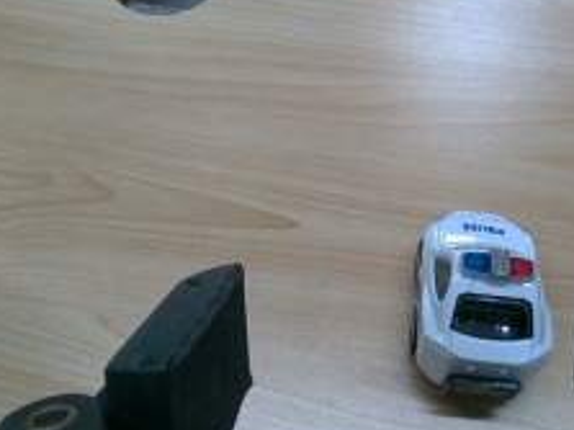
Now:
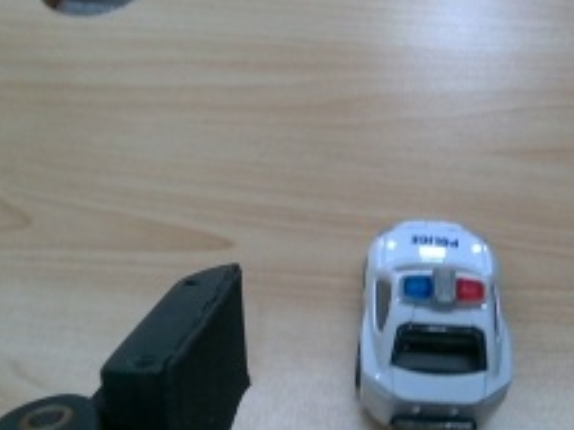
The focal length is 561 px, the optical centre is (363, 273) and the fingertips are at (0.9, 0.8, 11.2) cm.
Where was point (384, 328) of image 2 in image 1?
[445, 297]
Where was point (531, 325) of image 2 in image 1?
[561, 309]
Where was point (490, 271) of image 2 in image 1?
[533, 256]
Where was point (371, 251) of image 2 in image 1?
[427, 234]
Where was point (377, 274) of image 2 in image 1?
[434, 253]
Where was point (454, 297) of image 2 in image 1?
[508, 272]
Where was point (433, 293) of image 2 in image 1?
[490, 268]
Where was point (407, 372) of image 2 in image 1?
[465, 335]
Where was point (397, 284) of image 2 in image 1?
[457, 259]
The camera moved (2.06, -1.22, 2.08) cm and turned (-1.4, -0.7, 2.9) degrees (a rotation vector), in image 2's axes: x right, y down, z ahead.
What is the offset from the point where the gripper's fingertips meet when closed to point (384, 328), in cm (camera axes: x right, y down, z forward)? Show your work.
Same point in image 1: (445, 297)
Lens distortion: small
Corrected for the turn = (445, 297) rotated by (1.4, 0.7, -2.9) degrees = (453, 279)
Disparity in x = 453 - 384 = 69 px
Pixels from centre = 453 - 363 = 90 px
Depth = (focal length * move right - pixels from centre * move ahead) / disparity = (561 * 2.06 - 90 * 2.08) / 69 = (1155.66 - 187.2) / 69 = 968.46 / 69 = 14.0 cm
Right of the camera = (x - centre x) * depth / focal length = (384 - 363) * 14.0 / 561 = 0.5 cm
Down from the camera = (y - centre y) * depth / focal length = (328 - 273) * 14.0 / 561 = 1.4 cm
Offset = (right, down, depth) - fingertips = (0.5, 1.4, 14.0) - (0.9, 0.8, 11.2) = (-0.4, 0.6, 2.8) cm
If I closed now, would that point be between the fingertips? no
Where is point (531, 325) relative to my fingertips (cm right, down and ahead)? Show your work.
Same point in image 1: (561, 309)
Lens distortion: small
Corrected for the turn = (561, 309) rotated by (1.4, 0.7, -2.9) degrees = (570, 285)
Disparity in y = 285 - 325 = -40 px
Pixels from centre = 285 - 273 = 12 px
Depth = (focal length * move down - pixels from centre * move ahead) / disparity = (561 * (-1.22) - 12 * 2.08) / (-40) = (-684.42 - 24.96) / (-40) = -709.38 / (-40) = 17.7 cm
Right of the camera = (x - centre x) * depth / focal length = (531 - 363) * 17.7 / 561 = 5.3 cm
Down from the camera = (y - centre y) * depth / focal length = (325 - 273) * 17.7 / 561 = 1.6 cm
Offset = (right, down, depth) - fingertips = (5.3, 1.6, 17.7) - (0.9, 0.8, 11.2) = (4.4, 0.8, 6.5) cm
If I closed now, would that point be between the fingertips? no
